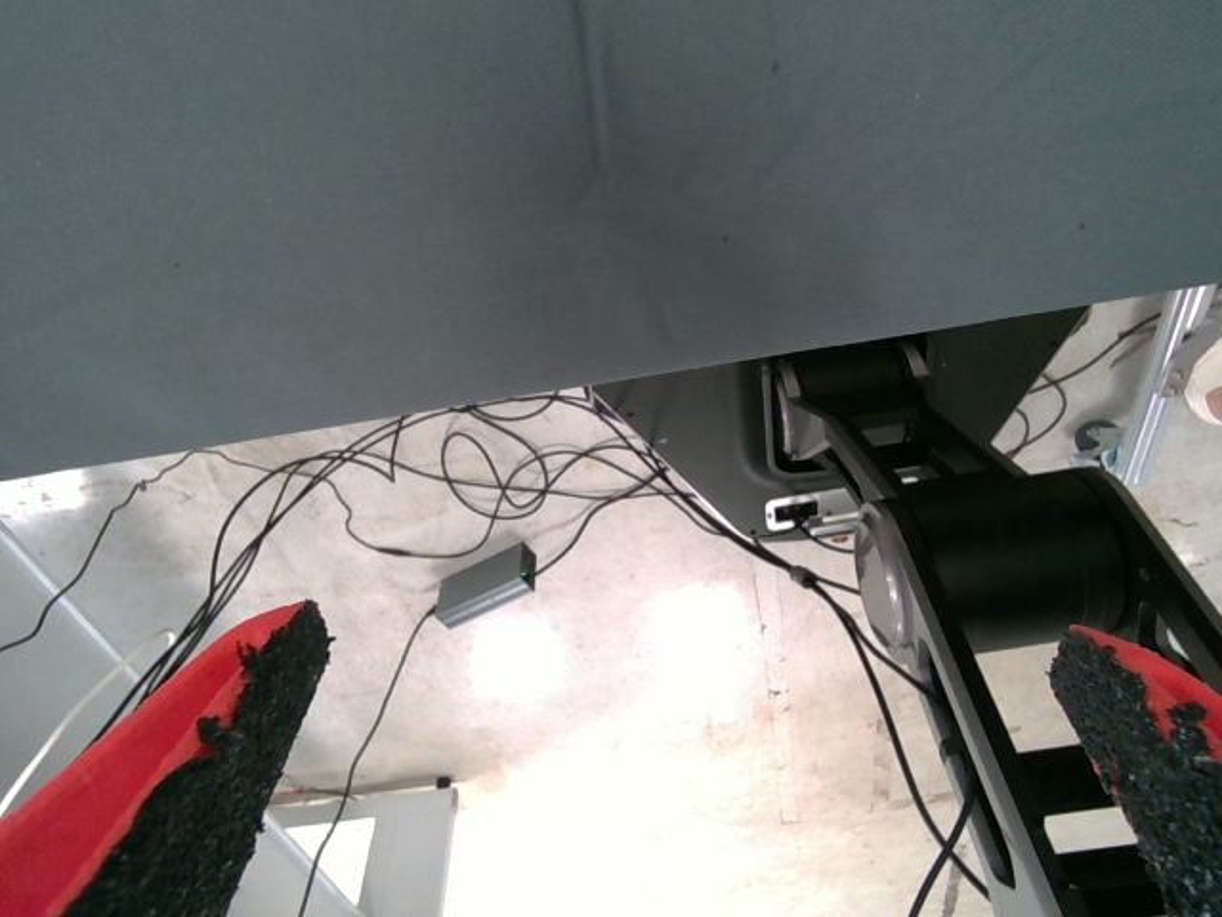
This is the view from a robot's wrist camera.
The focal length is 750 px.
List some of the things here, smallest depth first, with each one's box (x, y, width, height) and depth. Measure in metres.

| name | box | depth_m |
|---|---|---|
| silver metal pole | [1111, 285, 105, 202] | 1.068 |
| gray power adapter | [435, 543, 102, 86] | 1.305 |

